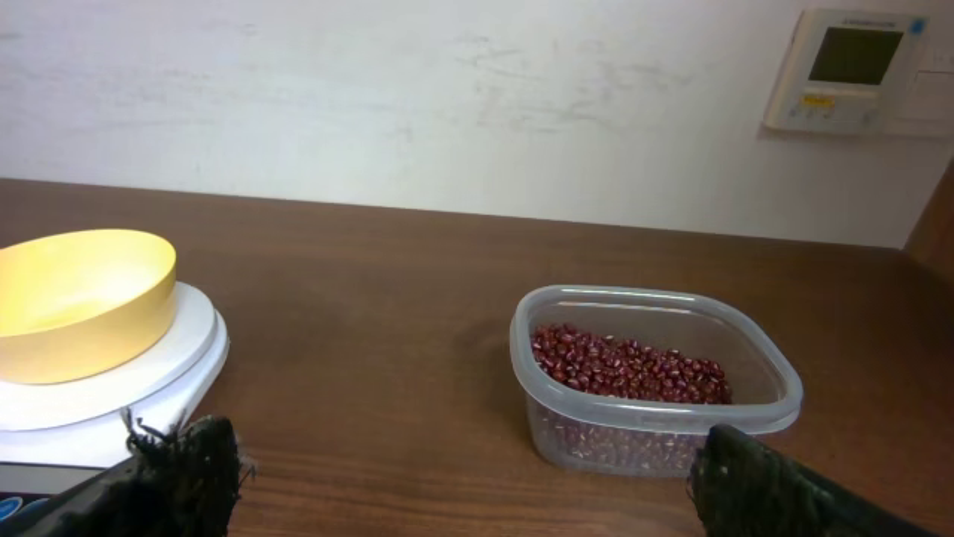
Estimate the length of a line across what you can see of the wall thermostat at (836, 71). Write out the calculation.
Real size ≈ 14.3 cm
Endpoints: (783, 67), (913, 77)
Size in the image = sqrt((913 - 783)^2 + (77 - 67)^2) = 130 px
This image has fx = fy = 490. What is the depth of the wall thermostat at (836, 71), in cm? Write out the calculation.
Depth = focal length * real size / size in the image = 490 * 14.3 / 130 = 53.9 cm
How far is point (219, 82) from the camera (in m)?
0.559
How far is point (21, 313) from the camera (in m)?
0.307
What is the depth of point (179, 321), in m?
0.328
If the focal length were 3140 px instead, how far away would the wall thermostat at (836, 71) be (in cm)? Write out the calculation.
Depth = focal length * real size / size in the image = 3140 * 14.3 / 130 = 345.4 cm
